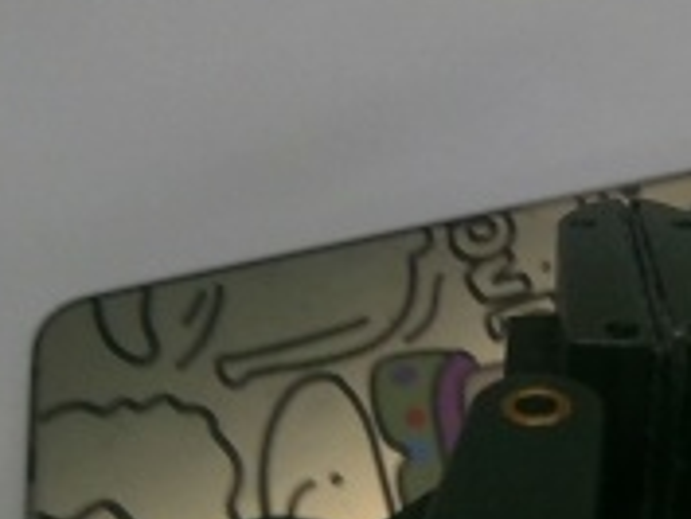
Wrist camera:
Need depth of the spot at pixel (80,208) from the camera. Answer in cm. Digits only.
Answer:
19.6
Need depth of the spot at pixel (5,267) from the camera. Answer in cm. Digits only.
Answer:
19.0
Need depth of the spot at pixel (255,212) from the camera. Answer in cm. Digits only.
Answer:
18.9
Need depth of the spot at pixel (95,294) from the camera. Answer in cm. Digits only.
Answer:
18.4
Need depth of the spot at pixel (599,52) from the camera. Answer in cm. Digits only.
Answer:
20.2
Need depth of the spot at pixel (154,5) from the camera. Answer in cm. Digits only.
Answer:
22.7
